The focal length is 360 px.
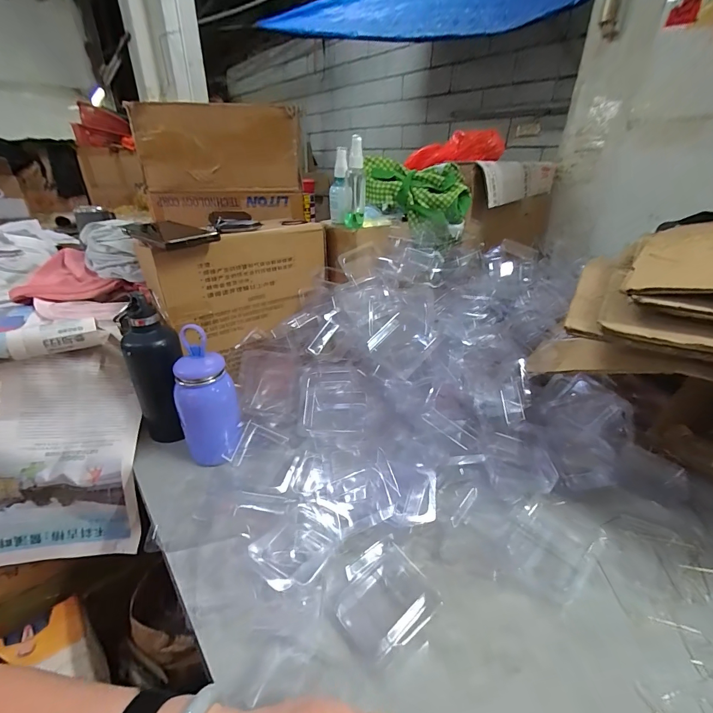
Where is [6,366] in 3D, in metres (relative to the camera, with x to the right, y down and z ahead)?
(-0.458, 0.012, 0.467)

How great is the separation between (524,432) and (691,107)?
28.65 inches

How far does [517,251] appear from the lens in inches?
27.35

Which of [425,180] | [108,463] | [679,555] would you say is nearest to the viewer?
[679,555]

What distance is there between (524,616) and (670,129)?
91.3cm

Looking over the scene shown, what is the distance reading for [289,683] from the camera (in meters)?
0.29

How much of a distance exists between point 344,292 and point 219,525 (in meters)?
0.37

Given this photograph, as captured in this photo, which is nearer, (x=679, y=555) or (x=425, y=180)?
(x=679, y=555)

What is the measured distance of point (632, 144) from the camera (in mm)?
759

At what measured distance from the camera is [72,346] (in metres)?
0.47

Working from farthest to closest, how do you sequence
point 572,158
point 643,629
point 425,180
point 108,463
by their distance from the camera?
point 572,158
point 425,180
point 108,463
point 643,629

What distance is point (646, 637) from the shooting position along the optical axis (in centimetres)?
32.1

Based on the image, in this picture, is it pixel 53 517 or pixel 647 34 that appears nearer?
pixel 53 517

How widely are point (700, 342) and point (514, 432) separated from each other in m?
0.21

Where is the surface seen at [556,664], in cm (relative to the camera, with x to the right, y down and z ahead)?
(17.0, 26.2, 30.4)

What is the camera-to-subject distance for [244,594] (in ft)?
1.14

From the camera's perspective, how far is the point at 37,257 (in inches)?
33.71

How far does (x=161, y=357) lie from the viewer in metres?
0.50

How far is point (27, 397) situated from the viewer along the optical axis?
19.28 inches

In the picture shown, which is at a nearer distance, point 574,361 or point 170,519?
point 170,519

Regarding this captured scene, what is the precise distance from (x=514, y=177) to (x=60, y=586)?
3.855 feet

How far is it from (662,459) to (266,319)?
64.5 centimetres

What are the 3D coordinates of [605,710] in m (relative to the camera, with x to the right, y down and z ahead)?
(0.195, 0.277, 0.280)
